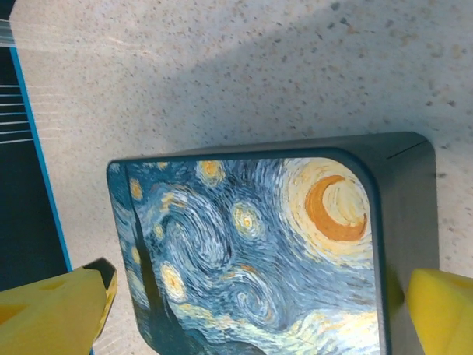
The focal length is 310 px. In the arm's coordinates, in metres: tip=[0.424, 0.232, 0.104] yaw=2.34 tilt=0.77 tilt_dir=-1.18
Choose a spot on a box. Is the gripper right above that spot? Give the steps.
Box: pixel (249, 246)
Going straight down, the gripper lands at: (287, 263)
Gap right in the image ≈ -0.018 m
Gap up in the image ≈ 0.001 m
Image right, in the arm's axes = (cos(yaw), sin(yaw)) = (cos(2.34), sin(2.34)) = (-0.696, 0.718)
Image up, in the arm's axes = (-sin(yaw), cos(yaw)) = (-0.718, -0.696)
Move = gap right × image right + gap up × image up = -0.018 × (-0.696, 0.718) + 0.001 × (-0.718, -0.696) = (0.012, -0.014) m
Goal = tip + move = (0.424, 0.232) + (0.012, -0.014) = (0.436, 0.218) m
Distance to move = √(0.012² + (-0.014)²) = 0.018 m
Lined up (within 0.02 m)? 0.018 < 0.02, so yes
